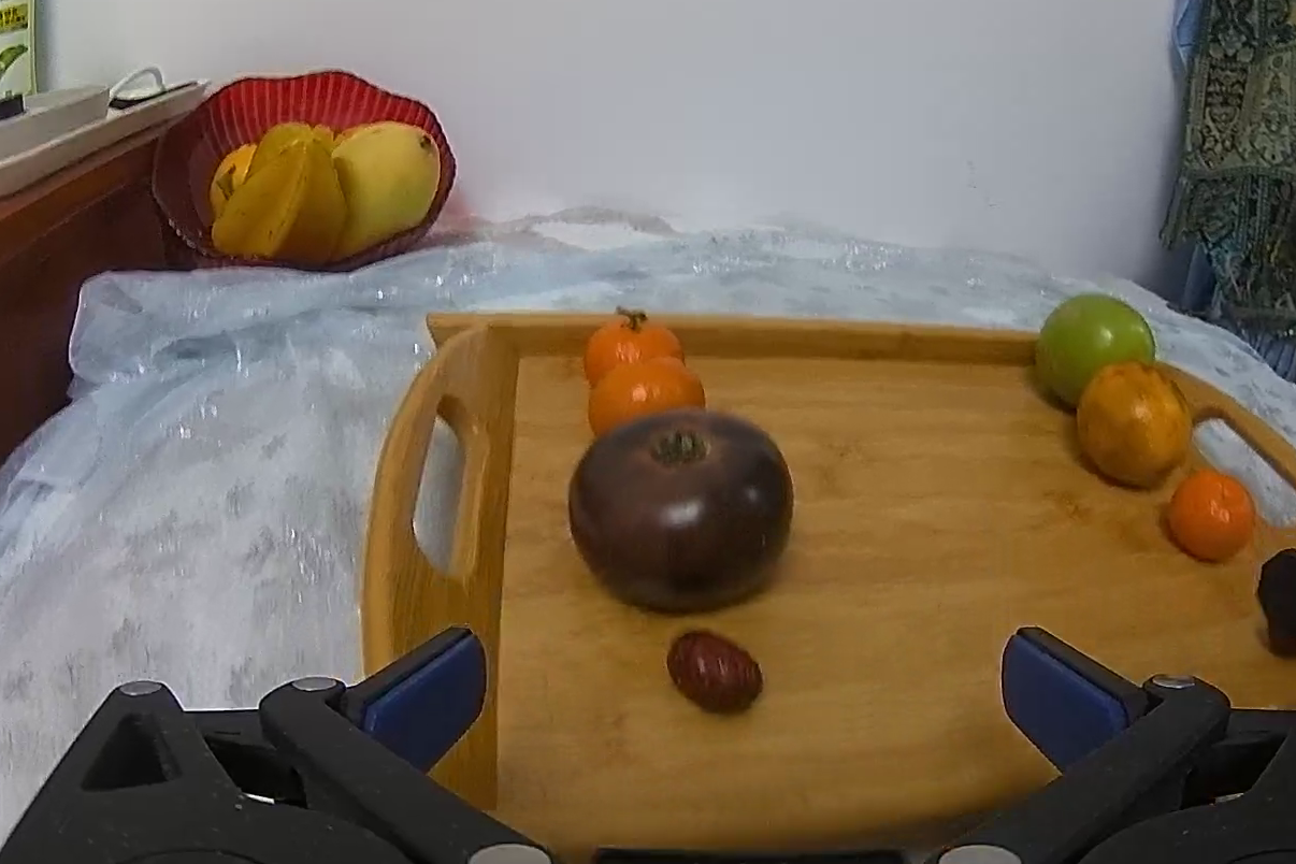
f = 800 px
From the look of it, the tangerine is 27.0 cm from the camera.
The span of the dark purple tomato from edge to edge is 6.3 cm.
Comparing the wooden tray and the red bowl, the smaller distance from the camera belongs to the wooden tray.
In reality, the red date is 2.6 cm wide.
Looking at the pale plastic table cover and the dark purple tomato, the one further back is the pale plastic table cover.
The red date lies at roughly 19.4 cm from the camera.
The camera's distance to the yellow-orange fruit comes out to 29.6 cm.
